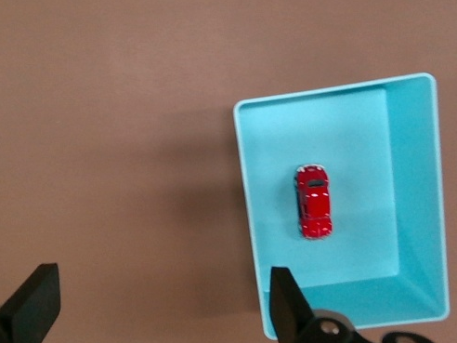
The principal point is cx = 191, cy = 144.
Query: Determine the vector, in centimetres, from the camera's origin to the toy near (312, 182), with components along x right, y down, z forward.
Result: (17.3, 5.4, 51.4)
